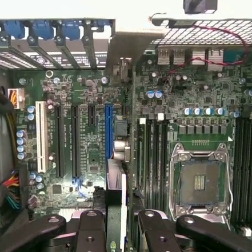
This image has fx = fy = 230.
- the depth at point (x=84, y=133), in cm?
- Around 27.7 cm.
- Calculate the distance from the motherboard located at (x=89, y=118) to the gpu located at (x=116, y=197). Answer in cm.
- Just about 15.5 cm.
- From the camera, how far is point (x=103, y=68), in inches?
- Around 10.5 in.
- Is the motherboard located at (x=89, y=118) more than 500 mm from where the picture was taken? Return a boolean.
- False
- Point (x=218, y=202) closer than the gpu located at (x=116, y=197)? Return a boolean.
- False
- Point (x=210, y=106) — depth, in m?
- Around 0.290 m.
